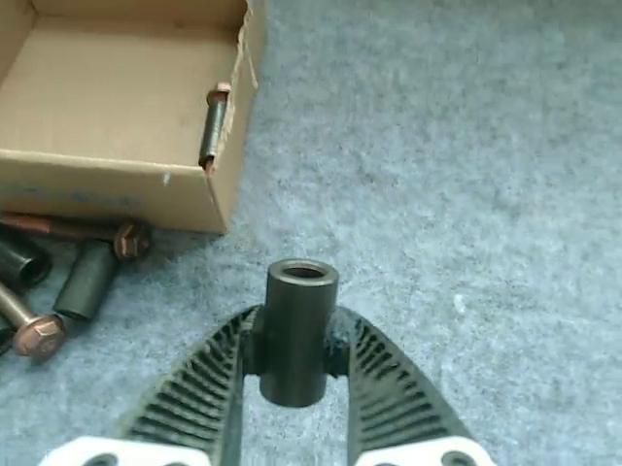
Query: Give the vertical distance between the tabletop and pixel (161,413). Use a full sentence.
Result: Pixel (161,413) is 11.3 cm above the tabletop.
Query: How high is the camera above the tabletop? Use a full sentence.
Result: The lens's height over the tabletop is 20.2 cm.
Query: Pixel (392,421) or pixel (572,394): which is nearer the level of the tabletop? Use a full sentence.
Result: Of pixel (392,421) and pixel (572,394), pixel (572,394) is lower.
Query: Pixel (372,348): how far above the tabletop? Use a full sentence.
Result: Pixel (372,348) is 9.8 cm above the tabletop.
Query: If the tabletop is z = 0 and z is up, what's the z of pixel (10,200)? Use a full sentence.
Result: Relative to the tabletop, the height of pixel (10,200) is 1.8 cm.
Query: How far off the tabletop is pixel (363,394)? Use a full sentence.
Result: Relative to the tabletop, the height of pixel (363,394) is 10.8 cm.
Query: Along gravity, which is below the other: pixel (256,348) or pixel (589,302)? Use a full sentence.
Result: The one that's lower is pixel (589,302).
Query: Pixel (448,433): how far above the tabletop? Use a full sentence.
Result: Relative to the tabletop, the height of pixel (448,433) is 11.6 cm.
